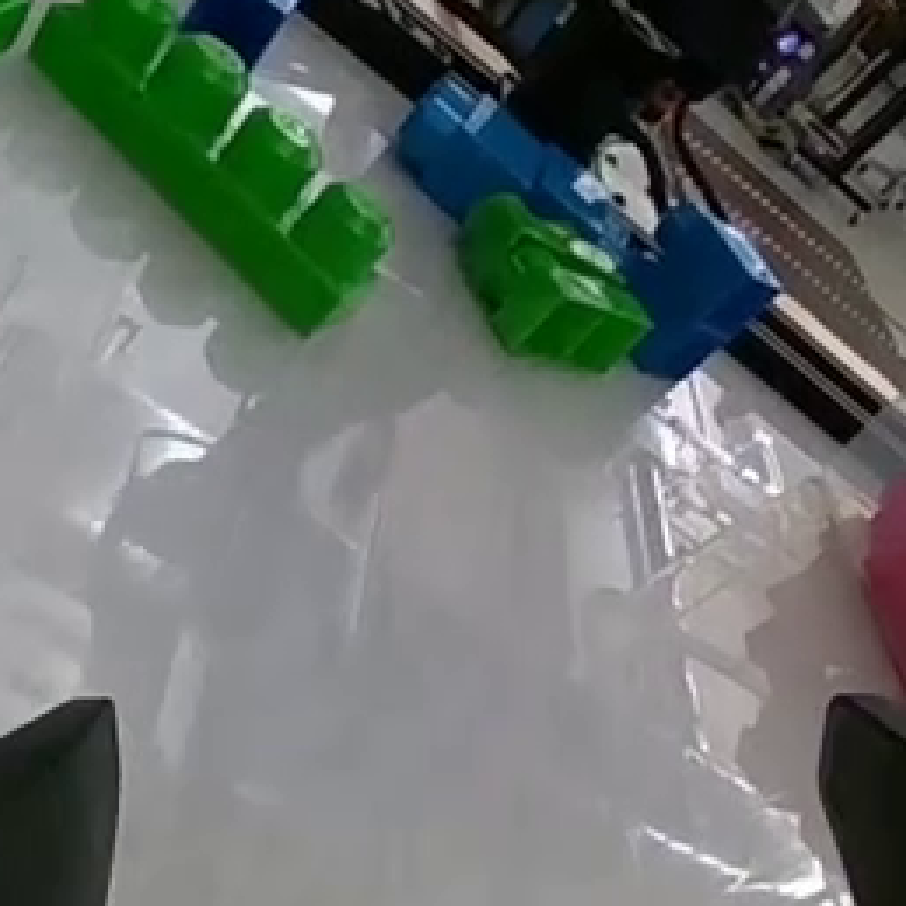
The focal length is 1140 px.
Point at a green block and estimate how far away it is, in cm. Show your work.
Location: (152, 78)
Edges: (75, 3), (364, 293)
Apparent size = √((364 − 75)² + (293 − 3)²) = 409 px
True size ≈ 12.6 cm
Depth = focal length × true size ÷ apparent size = 1140 × 12.6 ÷ 409 = 35.1 cm
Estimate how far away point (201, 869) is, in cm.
21.7
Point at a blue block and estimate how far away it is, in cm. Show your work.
Location: (704, 285)
Edges: (643, 253), (729, 339)
Apparent size = √((729 − 643)² + (339 − 253)²) = 122 px
True size ≈ 5.5 cm
Depth = focal length × true size ÷ apparent size = 1140 × 5.5 ÷ 122 = 51.4 cm
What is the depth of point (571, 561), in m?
0.377
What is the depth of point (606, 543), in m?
0.400
